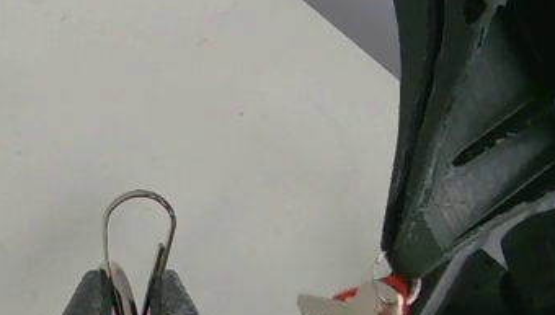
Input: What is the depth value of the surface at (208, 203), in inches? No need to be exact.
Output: 22
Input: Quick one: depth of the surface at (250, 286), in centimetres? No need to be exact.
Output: 52
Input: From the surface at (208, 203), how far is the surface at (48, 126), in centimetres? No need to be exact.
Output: 14
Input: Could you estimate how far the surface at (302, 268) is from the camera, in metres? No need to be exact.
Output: 0.56
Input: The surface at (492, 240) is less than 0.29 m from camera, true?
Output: No.
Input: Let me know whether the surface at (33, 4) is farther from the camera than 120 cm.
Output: No.
